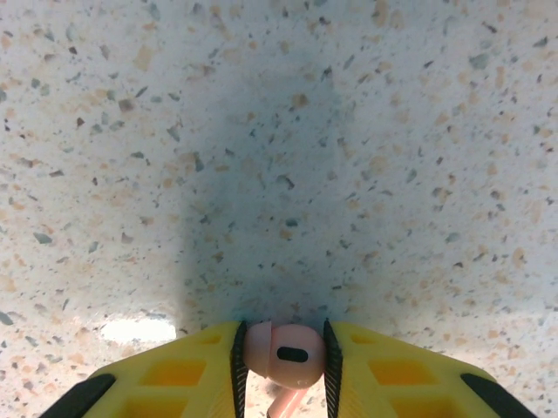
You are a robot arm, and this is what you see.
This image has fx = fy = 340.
Straight-line distance, the surface at [71, 48] to the surface at [288, 171]: 5.6 cm.
In the real scene, the surface at [288, 100] and the surface at [525, 165] are separated by 6.2 cm, point to point.
In this image, the depth of the surface at [288, 100] is roughly 8.0 cm.
The camera depth at the surface at [256, 360] is 8.7 cm.
The photo places the surface at [184, 228] at a depth of 8.7 cm.
The real-world distance between the surface at [286, 73] and the surface at [184, 228] is approximately 4.5 cm.
